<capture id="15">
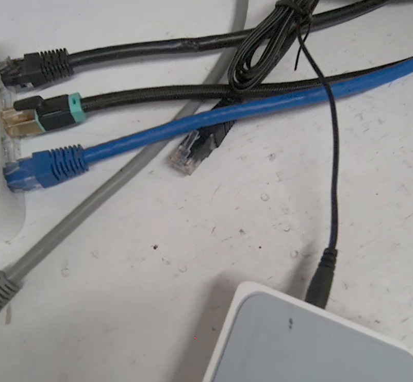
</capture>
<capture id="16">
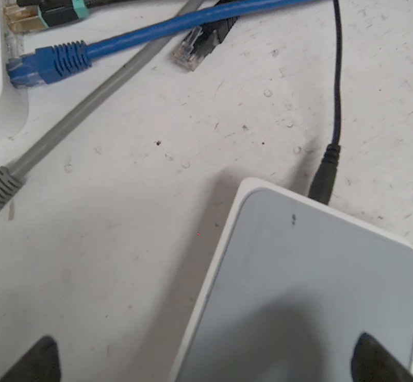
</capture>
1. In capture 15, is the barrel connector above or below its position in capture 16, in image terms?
Below
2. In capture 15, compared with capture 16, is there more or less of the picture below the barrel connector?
Less
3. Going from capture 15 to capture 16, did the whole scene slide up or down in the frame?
Up
